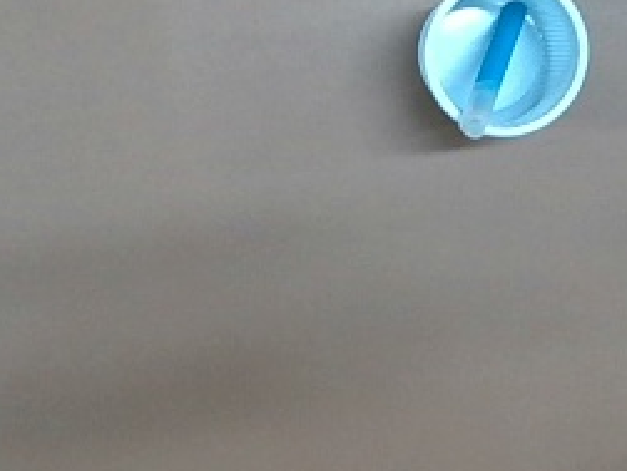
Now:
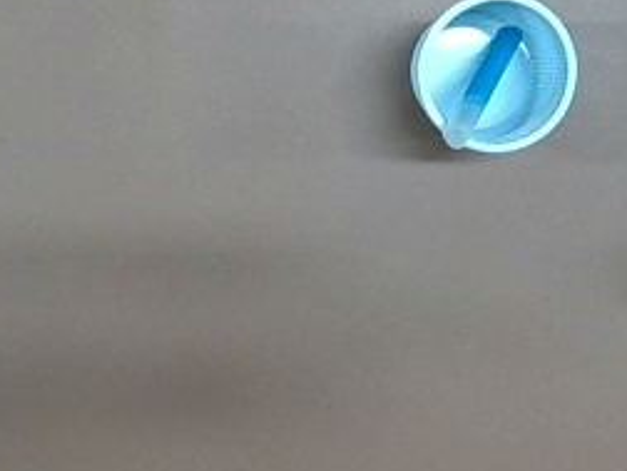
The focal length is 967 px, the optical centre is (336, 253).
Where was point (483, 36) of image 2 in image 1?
[487, 16]
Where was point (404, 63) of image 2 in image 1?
[410, 56]
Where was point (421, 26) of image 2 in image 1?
[423, 15]
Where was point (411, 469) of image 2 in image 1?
[474, 460]
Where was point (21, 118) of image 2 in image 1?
[36, 165]
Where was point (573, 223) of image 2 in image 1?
[604, 191]
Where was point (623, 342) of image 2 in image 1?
out of view
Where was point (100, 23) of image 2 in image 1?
[100, 60]
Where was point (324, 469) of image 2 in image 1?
out of view
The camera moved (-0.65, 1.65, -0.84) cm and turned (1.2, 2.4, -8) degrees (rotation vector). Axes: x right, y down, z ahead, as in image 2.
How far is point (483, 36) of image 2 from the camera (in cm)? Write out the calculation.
Match in image 1: (487, 16)
Lens distortion: small
Corrected for the turn = (487, 16) rotated by (-1.2, -2.4, 8) degrees = (475, 59)
Parallax in y = 59 - 36 = 23 px
Pixels from centre = 59 - 253 = -194 px
Depth = (focal length · move down - pixels from centre · move ahead) / parallax = (967 · 1.65 - (-194) · (-0.84)) / 23 = (1595.55 - 162.96) / 23 = 1432.59 / 23 = 62.3 cm
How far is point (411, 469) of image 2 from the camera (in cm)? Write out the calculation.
Match in image 1: (474, 460)
Lens distortion: small
Corrected for the turn = (474, 460) rotated by (-1.2, -2.4, 8) degrees = (402, 495)
Parallax in y = 495 - 469 = 26 px
Pixels from centre = 495 - 253 = 242 px
Depth = (focal length · move down - pixels from centre · move ahead) / parallax = (967 · 1.65 - 242 · (-0.84)) / 26 = (1595.55 - (-203.28)) / 26 = 1798.83 / 26 = 69.2 cm
